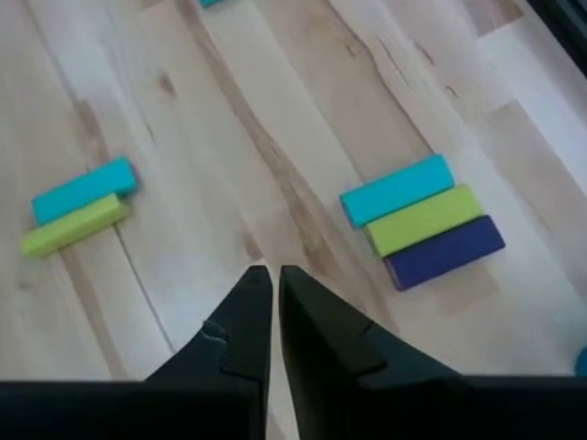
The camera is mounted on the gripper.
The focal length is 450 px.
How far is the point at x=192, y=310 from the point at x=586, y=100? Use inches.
12.8 in.
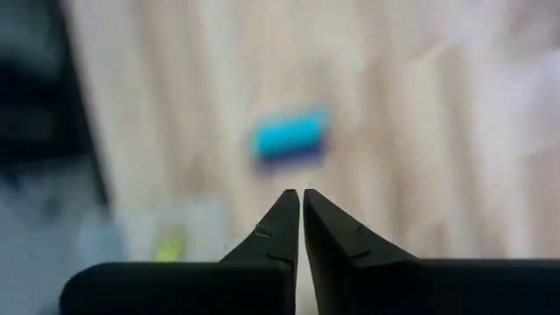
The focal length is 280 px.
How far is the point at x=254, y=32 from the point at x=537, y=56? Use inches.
12.0 in.
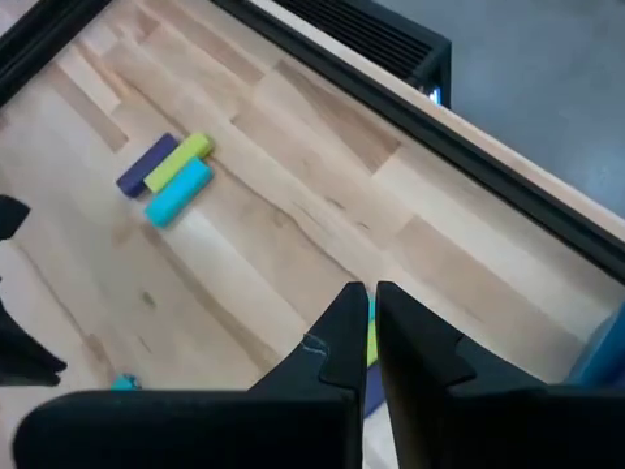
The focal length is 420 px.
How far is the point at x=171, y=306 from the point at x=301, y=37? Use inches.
11.7 in.
